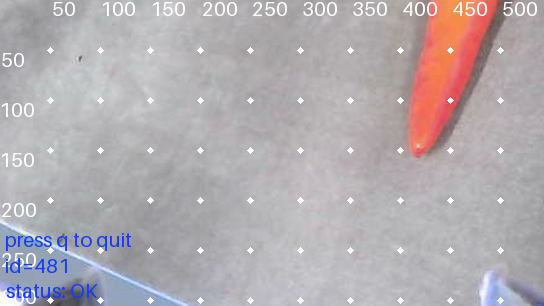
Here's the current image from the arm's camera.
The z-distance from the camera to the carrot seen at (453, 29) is 31.8 centimetres.
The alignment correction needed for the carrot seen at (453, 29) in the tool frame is 9.0 centimetres to the right and 3.9 centimetres up.
